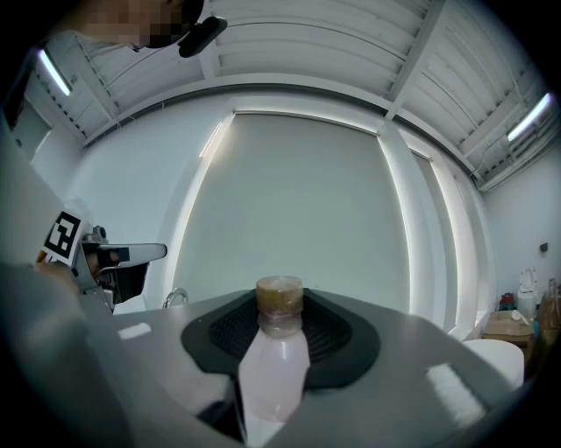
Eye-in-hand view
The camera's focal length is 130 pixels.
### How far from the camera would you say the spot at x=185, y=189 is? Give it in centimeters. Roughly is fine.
Approx. 68 centimeters.

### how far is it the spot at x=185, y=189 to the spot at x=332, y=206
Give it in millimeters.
Approx. 914 millimeters.

